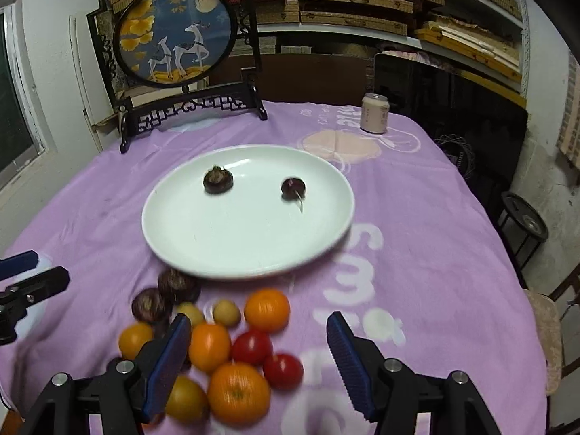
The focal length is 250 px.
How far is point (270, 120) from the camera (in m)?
0.56
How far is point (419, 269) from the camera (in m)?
0.23
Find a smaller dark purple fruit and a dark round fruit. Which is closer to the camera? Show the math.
Smaller dark purple fruit: at (179, 287), depth ≈ 21.2 cm
Dark round fruit: at (218, 181), depth ≈ 32.3 cm
Depths: 21.2 < 32.3
Closer: smaller dark purple fruit
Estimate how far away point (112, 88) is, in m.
0.46
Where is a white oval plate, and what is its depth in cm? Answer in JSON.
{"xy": [244, 232], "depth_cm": 28.2}
